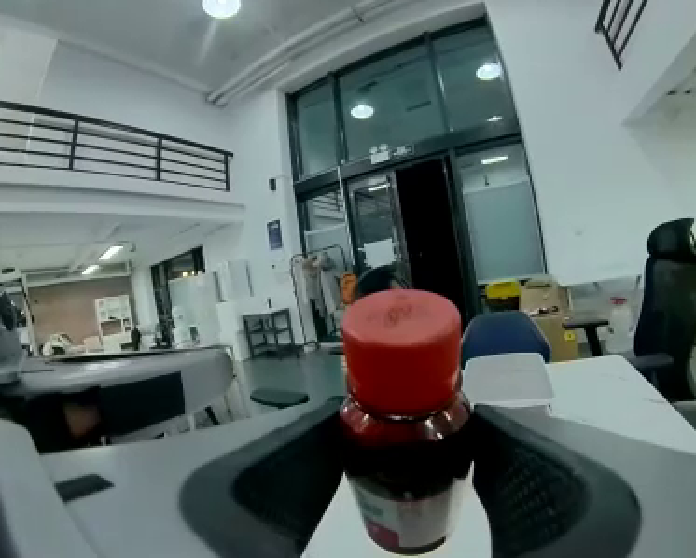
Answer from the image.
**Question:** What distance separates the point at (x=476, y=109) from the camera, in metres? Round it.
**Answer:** 3.03 metres or so.

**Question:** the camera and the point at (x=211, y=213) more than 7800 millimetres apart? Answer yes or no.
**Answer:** No.

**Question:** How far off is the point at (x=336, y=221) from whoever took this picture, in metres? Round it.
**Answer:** Somewhere near 4.27 metres.

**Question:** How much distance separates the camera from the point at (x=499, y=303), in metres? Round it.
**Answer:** 2.87 metres from the camera.

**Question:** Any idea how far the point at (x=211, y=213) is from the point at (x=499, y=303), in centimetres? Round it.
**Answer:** ~434 centimetres

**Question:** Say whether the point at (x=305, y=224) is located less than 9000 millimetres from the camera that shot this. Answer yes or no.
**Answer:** Yes.

